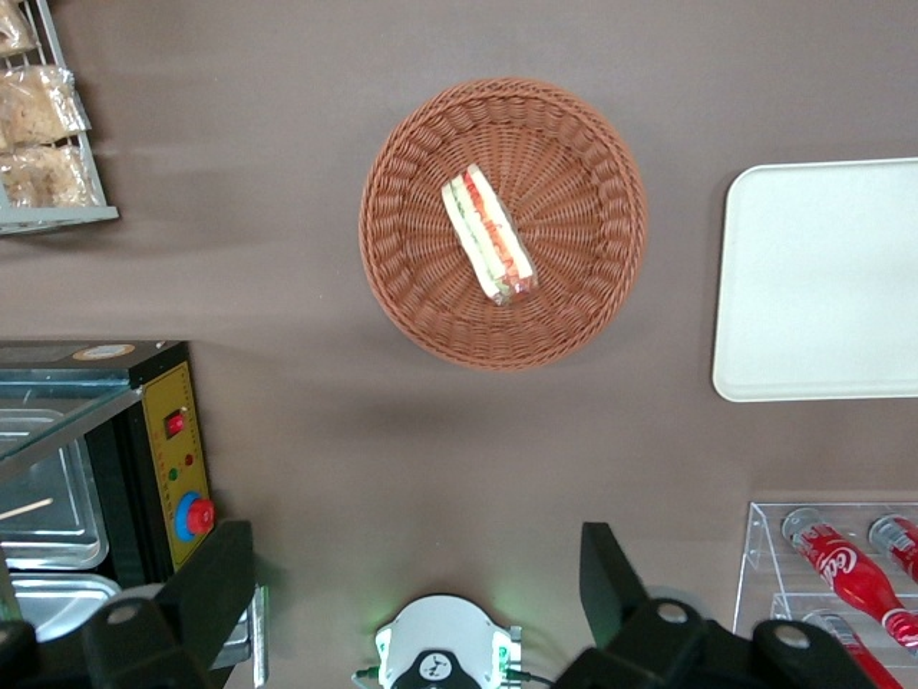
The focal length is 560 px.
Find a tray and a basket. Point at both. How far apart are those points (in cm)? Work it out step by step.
Tray: at (818, 315), depth ≈ 62.7 cm
Basket: at (562, 171), depth ≈ 58.9 cm
Offset across the image ≈ 33.3 cm
Depth offset = 62.7 − 58.9 = 3.8 cm
Total distance = √(offset across the image² + depth offset²) = √(33.3² + 3.8²) = 33.5 cm
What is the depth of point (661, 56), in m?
0.564
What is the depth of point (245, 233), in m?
0.636
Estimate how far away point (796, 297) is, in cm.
62.3
